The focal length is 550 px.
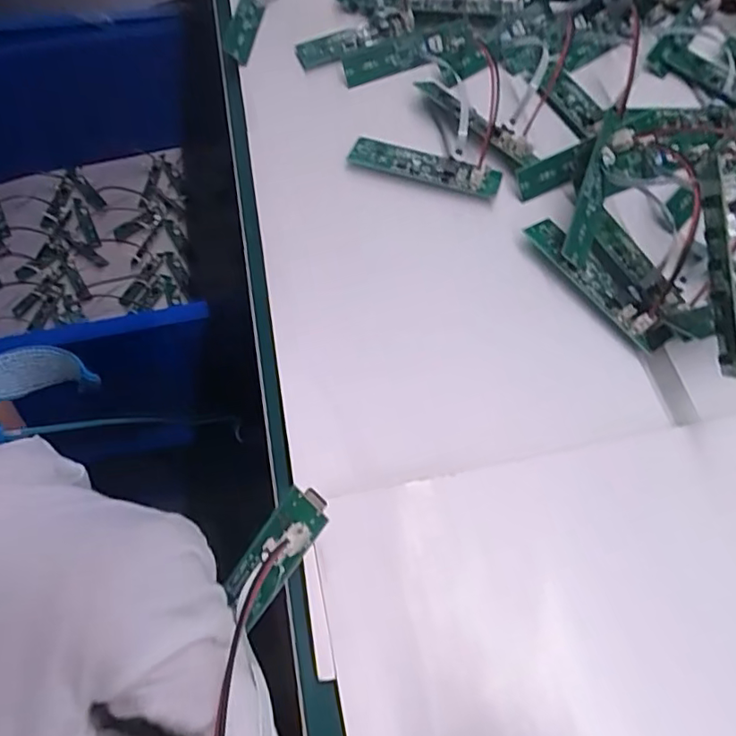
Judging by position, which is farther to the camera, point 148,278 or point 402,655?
point 148,278

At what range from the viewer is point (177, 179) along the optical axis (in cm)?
77.2

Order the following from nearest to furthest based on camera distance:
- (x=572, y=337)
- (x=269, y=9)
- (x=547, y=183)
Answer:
(x=572, y=337)
(x=547, y=183)
(x=269, y=9)

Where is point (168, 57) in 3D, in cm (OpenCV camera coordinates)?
(-26.5, -41.1, 72.0)

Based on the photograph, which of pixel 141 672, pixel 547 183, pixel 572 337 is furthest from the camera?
pixel 547 183

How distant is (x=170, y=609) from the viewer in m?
0.135

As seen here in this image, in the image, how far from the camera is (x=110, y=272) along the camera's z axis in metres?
0.709

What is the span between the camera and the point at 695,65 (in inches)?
13.34

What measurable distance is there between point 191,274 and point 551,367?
56.9 cm

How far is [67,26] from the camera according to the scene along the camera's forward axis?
2.187 feet

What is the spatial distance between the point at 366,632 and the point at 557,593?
7.5cm

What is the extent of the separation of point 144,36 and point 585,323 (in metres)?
0.693

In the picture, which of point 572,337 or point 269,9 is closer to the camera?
point 572,337

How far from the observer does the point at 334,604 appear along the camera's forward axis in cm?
20.6

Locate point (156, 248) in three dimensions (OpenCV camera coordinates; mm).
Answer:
(-278, -158, 718)

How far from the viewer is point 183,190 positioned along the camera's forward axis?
0.778 metres

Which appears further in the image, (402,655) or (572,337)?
(572,337)

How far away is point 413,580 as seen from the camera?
0.695 feet

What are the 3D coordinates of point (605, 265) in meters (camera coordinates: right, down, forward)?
(0.116, -0.050, 0.274)

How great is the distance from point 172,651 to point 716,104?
375 millimetres

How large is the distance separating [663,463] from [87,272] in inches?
27.35

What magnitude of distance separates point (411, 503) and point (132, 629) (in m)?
0.117

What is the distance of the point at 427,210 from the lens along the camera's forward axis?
303mm
